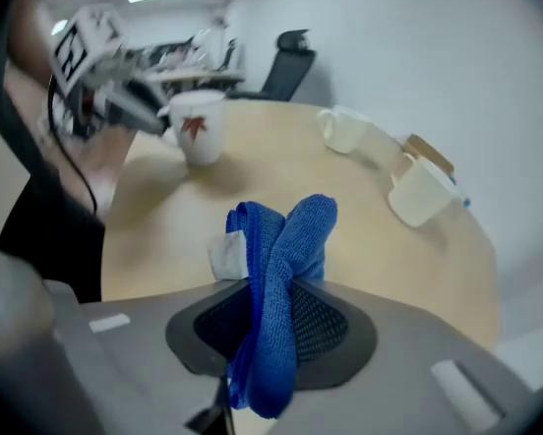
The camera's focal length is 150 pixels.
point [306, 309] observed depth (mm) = 80
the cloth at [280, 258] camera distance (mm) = 100
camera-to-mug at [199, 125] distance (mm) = 158
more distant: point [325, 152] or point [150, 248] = point [325, 152]
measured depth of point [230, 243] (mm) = 103
